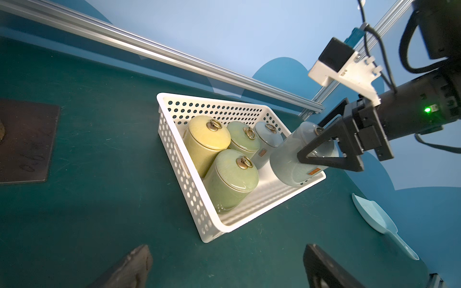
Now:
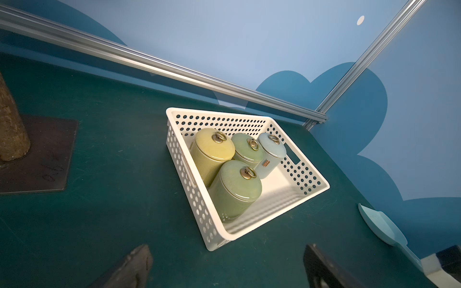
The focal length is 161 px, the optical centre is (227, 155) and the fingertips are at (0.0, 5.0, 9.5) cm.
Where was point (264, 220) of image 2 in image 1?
[260, 211]
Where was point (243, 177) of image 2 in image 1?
[239, 167]
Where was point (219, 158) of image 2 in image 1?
[215, 147]
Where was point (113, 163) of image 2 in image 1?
[101, 153]
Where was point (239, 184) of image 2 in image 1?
[235, 174]
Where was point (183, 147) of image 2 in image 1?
[176, 135]
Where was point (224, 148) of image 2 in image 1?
[219, 137]
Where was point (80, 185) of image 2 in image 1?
[64, 176]
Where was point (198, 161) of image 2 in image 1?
[192, 150]
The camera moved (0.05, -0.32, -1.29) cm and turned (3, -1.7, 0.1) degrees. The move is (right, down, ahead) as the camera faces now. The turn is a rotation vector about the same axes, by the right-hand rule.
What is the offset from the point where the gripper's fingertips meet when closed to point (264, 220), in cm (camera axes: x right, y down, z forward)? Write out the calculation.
Same point in image 1: (260, 211)
Lens distortion: small
Corrected for the turn = (260, 211) rotated by (-3, 1.7, -0.1) degrees = (266, 221)
Shift in x = 266 - 264 = 2 px, too small to triangulate
Depth: about 24.0 cm
Right of the camera: about 5.5 cm
Down from the camera: about 9.1 cm
From the fingertips = (right, down, depth) - fingertips = (5.5, 9.1, 24.0) - (0.0, 5.0, 9.5) = (5.5, 4.1, 14.5) cm
Is that point where the fingertips would close? no
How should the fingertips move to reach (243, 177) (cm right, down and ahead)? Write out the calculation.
Same point in image 1: (239, 167)
Lens distortion: small
Corrected for the turn = (239, 167) rotated by (-3, 1.7, -0.1) degrees = (244, 176)
Shift in x = 244 - 243 = 1 px, too small to triangulate
Depth: about 25.4 cm
Right of the camera = (x - centre x) * depth / focal length = (243 - 227) * 25.4 / 161 = 2.5 cm
Down from the camera = (y - centre y) * depth / focal length = (177 - 155) * 25.4 / 161 = 3.5 cm
From the fingertips = (right, down, depth) - fingertips = (2.5, 3.5, 25.4) - (0.0, 5.0, 9.5) = (2.5, -1.5, 15.9) cm
Is that point where the fingertips would close? no
